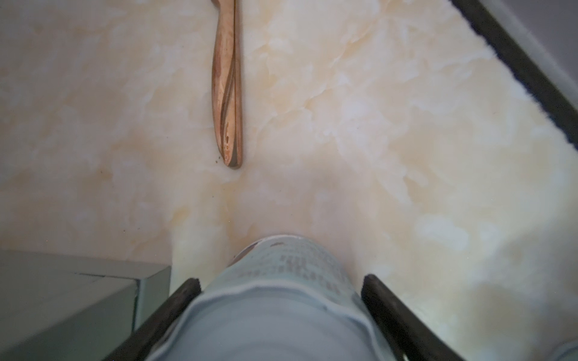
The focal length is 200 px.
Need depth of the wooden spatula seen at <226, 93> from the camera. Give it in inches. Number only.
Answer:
4.9
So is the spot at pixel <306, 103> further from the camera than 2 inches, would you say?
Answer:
Yes.
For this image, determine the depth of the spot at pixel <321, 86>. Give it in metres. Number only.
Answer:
0.120
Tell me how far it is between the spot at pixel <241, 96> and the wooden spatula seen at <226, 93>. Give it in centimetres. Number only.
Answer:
0.9
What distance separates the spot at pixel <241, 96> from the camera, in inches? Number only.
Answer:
4.9
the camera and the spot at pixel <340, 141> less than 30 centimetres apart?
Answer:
Yes.
